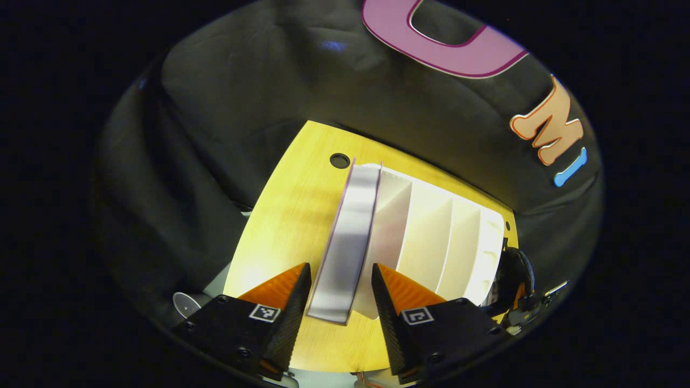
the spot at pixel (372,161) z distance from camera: 48.1 cm.
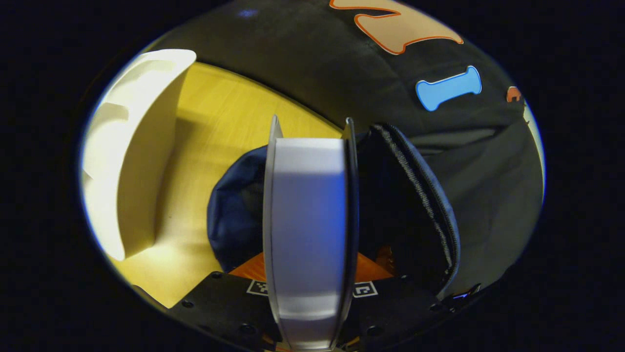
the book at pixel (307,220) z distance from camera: 7.0 cm.
